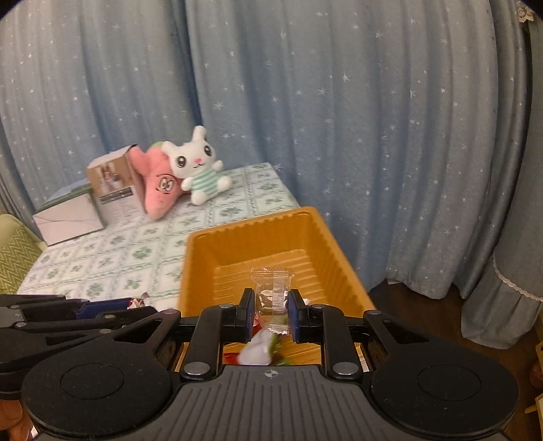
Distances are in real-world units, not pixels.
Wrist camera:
**What's the length of the vector from the spot at (467, 327) to the spot at (367, 31)?**
1287 mm

**How far from the spot at (374, 121) is the spot at (79, 232)?**
989 mm

**Can you tell how far the spot at (431, 210) is from the camera?**
906 mm

